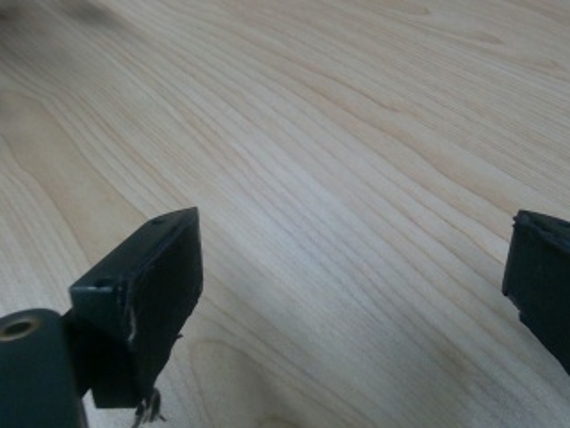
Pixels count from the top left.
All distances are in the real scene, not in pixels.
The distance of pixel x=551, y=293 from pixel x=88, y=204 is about 15.3 cm.
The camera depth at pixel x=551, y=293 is 7.6 cm.
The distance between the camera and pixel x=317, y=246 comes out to 13.7 cm.
